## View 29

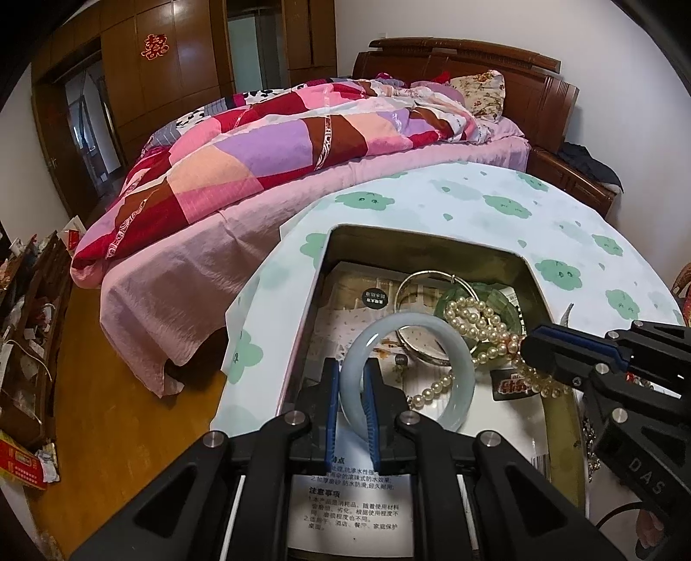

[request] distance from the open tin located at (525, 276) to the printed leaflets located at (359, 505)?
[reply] ~7.2 inches
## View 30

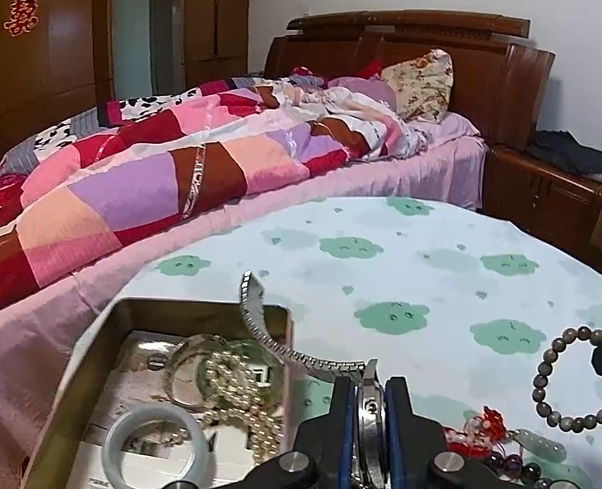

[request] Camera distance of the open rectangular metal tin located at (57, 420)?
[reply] ~7.0 inches
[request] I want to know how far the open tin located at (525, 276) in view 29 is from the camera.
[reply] ~6.4 inches
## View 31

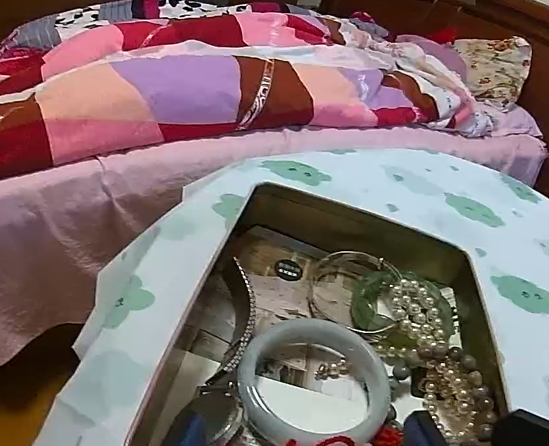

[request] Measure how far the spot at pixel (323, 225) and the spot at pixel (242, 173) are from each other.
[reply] ~4.6 inches
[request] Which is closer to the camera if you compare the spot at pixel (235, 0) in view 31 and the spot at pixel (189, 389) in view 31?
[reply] the spot at pixel (189, 389) in view 31
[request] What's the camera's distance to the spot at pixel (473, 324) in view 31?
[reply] ~8.1 inches
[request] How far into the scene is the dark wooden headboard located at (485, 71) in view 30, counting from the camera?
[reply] ~54.8 inches
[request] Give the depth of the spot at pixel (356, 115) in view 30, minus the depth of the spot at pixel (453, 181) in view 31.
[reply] 34.0 inches
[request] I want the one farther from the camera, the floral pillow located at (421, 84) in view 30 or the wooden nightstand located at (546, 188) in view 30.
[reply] the floral pillow
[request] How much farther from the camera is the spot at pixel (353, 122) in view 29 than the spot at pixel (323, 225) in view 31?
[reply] 17.9 inches
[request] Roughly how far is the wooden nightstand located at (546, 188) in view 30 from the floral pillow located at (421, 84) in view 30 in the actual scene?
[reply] ~27.9 inches
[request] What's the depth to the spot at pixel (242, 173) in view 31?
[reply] ~14.0 inches
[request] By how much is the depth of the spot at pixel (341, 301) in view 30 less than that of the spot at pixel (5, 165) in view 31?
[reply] 9.3 inches
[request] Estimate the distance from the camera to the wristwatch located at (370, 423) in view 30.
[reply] ~3.7 inches
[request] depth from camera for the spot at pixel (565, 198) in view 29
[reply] ~12.2 inches
